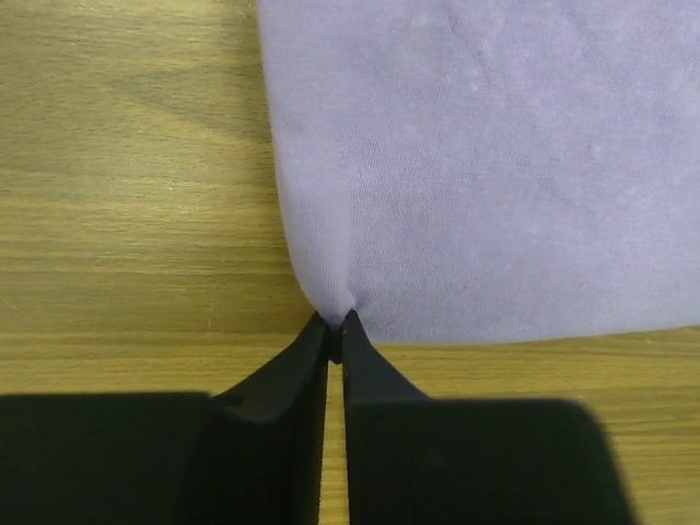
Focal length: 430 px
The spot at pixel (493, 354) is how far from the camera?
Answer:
Approximately 17.1 cm
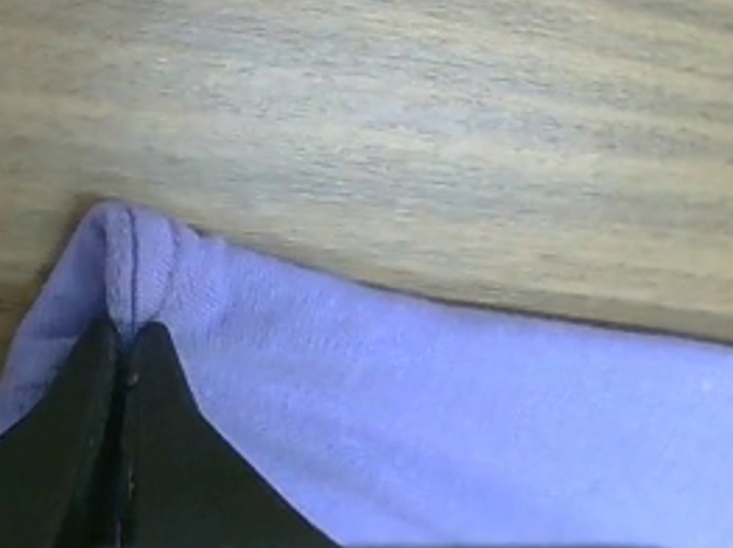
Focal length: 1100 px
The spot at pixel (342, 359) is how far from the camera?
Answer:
Approximately 16.8 cm
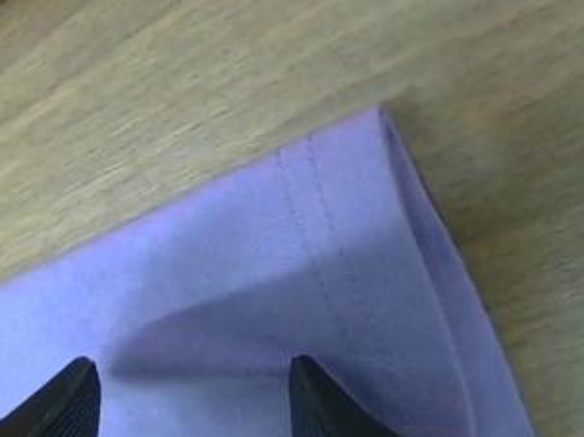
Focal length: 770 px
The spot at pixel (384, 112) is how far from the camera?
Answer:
Approximately 13.8 cm
